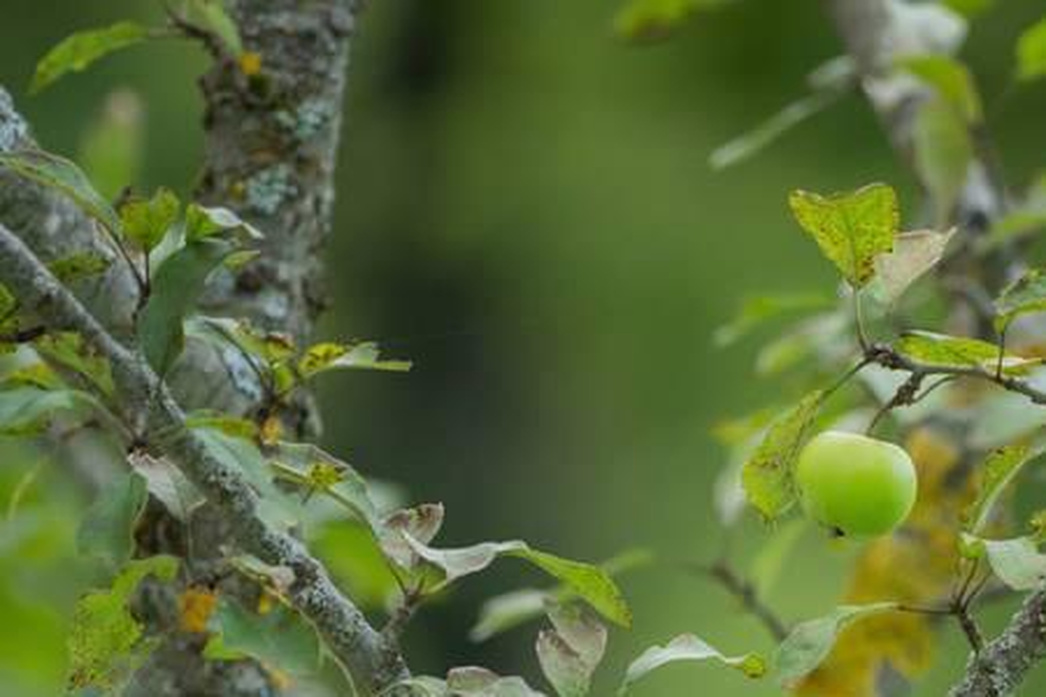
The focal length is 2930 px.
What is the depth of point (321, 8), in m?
1.441
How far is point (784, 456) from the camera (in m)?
1.110
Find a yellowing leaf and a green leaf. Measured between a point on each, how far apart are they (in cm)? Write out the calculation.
Yellowing leaf: at (779, 458), depth ≈ 111.1 cm
Green leaf: at (547, 563), depth ≈ 112.4 cm
Difference across the image ≈ 9.7 cm
Depth difference = 112.4 − 111.1 = 1.3 cm
Straight-line distance = √(difference across the image² + depth difference²) = √(9.7² + 1.3²) = 9.8 cm
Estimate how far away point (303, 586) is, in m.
1.111
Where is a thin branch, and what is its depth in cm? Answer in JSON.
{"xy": [747, 598], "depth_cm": 172.4}
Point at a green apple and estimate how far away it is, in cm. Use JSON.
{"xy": [856, 484], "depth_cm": 108.6}
